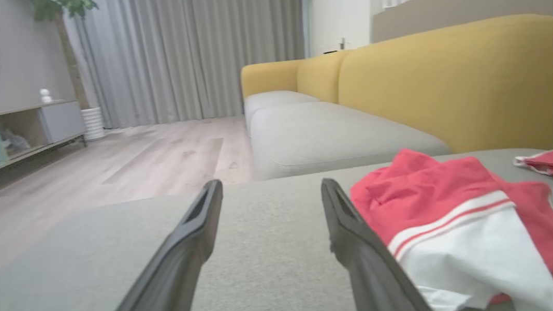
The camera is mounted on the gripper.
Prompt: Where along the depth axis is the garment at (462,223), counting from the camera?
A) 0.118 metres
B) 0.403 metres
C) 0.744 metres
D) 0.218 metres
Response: D

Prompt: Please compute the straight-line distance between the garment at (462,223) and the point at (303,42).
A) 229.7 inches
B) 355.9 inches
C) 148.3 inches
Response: C

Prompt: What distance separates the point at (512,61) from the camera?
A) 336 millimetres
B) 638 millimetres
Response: B

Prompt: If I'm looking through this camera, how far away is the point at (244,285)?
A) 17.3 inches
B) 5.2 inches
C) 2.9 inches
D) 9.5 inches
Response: D

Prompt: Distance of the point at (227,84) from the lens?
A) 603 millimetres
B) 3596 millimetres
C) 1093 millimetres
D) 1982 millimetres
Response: B

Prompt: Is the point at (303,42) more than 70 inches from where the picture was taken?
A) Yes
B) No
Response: A

